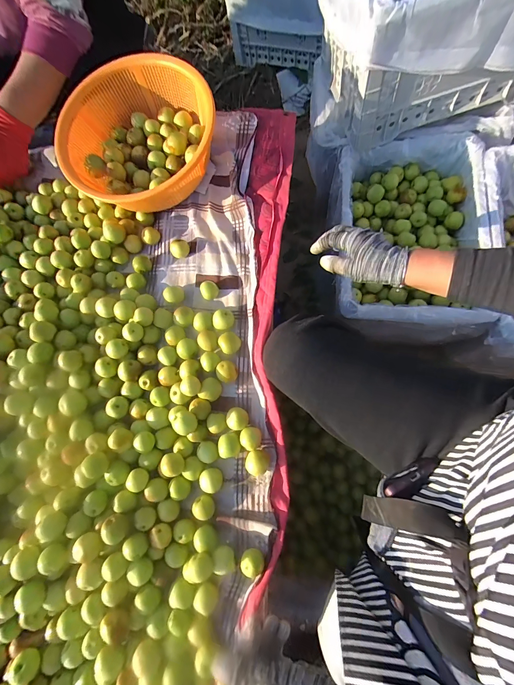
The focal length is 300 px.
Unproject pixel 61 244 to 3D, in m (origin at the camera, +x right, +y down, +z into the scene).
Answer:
(-0.349, -0.174, 0.539)

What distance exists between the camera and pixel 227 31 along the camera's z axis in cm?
119.6

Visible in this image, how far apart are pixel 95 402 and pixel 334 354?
1.257 ft

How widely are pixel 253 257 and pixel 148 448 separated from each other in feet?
1.092

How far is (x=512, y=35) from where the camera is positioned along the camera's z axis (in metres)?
0.510

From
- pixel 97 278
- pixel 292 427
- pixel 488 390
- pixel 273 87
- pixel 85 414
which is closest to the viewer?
pixel 488 390

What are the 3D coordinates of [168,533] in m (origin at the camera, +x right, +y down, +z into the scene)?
(-0.123, 0.263, 0.418)

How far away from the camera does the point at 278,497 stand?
437 mm

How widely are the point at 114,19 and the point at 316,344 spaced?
0.897m

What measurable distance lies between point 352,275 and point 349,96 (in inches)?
19.46

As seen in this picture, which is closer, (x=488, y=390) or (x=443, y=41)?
(x=488, y=390)

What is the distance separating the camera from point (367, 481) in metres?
0.636

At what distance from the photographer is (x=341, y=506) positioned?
0.624 metres

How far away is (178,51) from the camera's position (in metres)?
1.176

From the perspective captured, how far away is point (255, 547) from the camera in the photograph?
42.5 centimetres

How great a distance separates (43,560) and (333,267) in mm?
553

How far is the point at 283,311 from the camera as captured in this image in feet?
2.627

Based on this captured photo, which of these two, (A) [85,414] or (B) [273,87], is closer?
(A) [85,414]

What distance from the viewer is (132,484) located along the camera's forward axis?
1.402ft

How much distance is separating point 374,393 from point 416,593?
211 mm

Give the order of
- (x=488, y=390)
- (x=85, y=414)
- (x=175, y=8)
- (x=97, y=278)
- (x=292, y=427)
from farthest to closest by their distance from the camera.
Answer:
(x=175, y=8), (x=292, y=427), (x=97, y=278), (x=85, y=414), (x=488, y=390)

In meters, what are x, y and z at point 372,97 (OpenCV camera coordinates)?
(0.219, -0.464, 0.573)

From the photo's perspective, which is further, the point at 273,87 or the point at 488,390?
the point at 273,87
